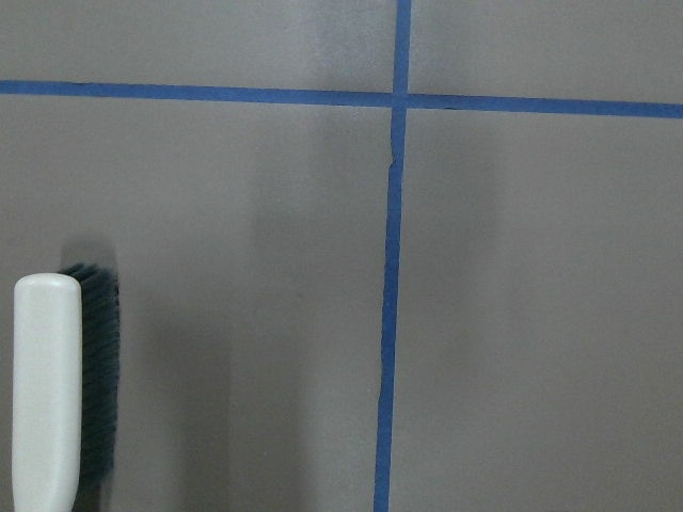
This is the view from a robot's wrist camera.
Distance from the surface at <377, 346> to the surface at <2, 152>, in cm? approx. 29.8 centimetres
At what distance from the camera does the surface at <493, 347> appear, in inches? approx. 13.3 inches
